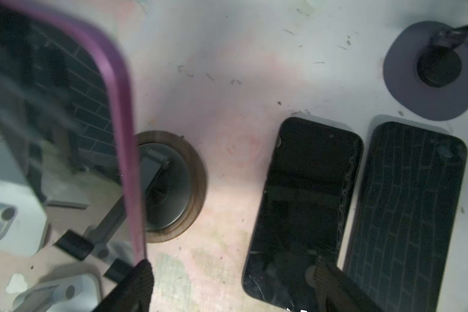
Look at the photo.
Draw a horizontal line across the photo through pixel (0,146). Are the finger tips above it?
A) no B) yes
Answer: A
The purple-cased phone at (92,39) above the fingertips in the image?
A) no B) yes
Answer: B
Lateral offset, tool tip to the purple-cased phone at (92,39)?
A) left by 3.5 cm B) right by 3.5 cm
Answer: A
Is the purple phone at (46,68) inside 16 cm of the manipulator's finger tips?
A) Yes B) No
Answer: A
